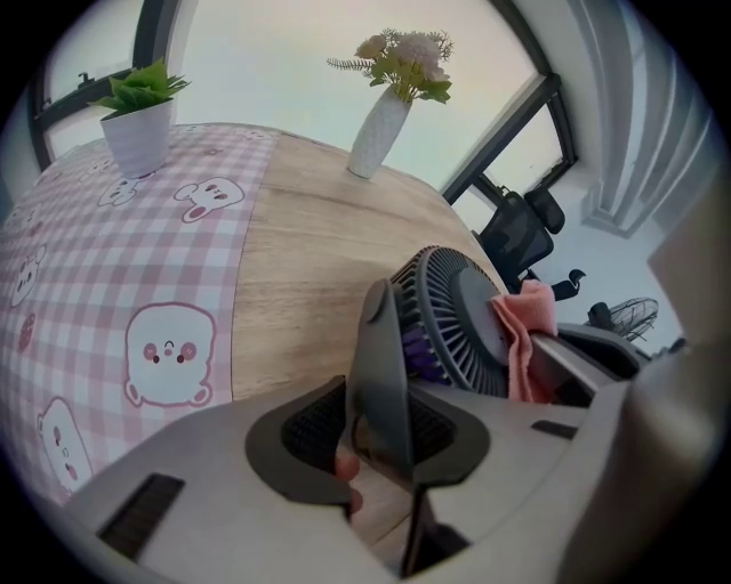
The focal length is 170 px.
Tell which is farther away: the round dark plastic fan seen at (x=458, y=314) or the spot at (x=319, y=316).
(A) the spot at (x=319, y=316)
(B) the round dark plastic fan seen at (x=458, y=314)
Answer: (A)
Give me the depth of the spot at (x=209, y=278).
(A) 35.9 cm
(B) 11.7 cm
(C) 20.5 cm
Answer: (B)
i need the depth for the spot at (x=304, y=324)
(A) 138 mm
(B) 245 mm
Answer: (A)
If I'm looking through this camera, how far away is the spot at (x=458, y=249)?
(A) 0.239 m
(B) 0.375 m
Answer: (B)
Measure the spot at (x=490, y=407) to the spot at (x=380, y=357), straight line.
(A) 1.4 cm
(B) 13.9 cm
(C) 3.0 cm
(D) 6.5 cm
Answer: (D)
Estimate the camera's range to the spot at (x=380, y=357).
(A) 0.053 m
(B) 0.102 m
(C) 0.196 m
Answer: (B)
